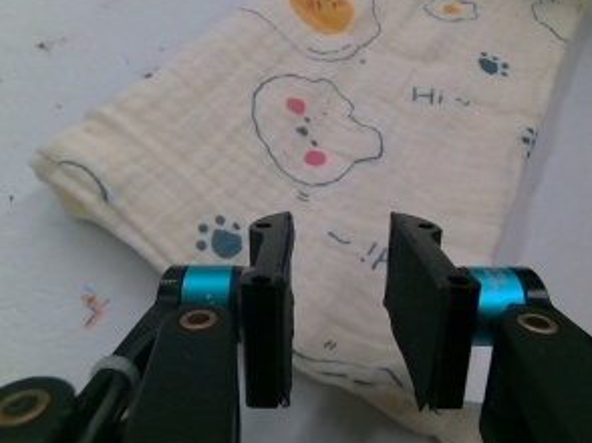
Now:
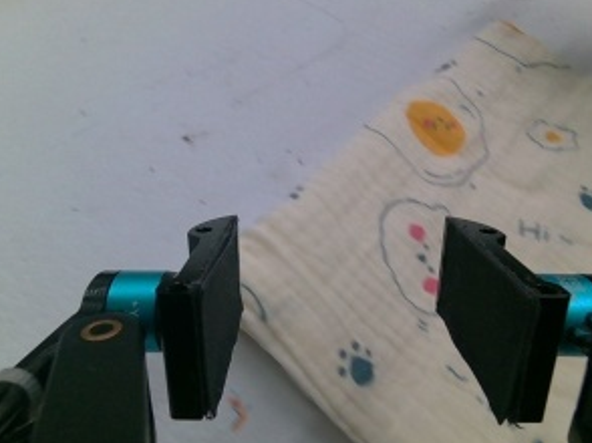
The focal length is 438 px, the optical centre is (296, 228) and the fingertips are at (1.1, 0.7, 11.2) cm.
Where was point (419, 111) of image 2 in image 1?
out of view
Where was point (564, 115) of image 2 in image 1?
out of view
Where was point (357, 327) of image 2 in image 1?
[223, 201]
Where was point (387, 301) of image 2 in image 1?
[260, 174]
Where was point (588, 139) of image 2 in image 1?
[489, 9]
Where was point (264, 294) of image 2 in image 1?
[104, 172]
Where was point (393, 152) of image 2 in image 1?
[268, 28]
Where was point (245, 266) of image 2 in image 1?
[82, 145]
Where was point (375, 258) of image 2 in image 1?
[245, 133]
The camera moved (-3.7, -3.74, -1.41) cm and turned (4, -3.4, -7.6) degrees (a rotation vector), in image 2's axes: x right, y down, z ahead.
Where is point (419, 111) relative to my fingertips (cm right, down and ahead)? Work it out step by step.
Match in image 1: out of view, so can't triangulate
Depth by eye ≈ 23.5 cm
Right of the camera = (x - centre x) × depth / focal length = (419 - 296) × 23.5 / 438 = 6.6 cm
Down from the camera = (y - centre y) × depth / focal length = (111 - 228) × 23.5 / 438 = -6.3 cm
From the fingertips = (right, down, depth) - fingertips = (6.6, -6.3, 23.5) - (1.1, 0.7, 11.2) = (5.5, -7.0, 12.3) cm
Would the fingertips close on that exact spot? no
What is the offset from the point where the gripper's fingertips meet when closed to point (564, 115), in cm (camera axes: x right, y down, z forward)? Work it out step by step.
Match in image 1: out of view, so can't triangulate
Depth by eye ≈ 27.1 cm
Right of the camera ≈ 16.8 cm
Down from the camera ≈ -7.0 cm
From the fingertips = (right, down, depth) - fingertips = (16.8, -7.0, 27.1) - (1.1, 0.7, 11.2) = (15.7, -7.7, 15.9) cm
Would the fingertips close on that exact spot? no
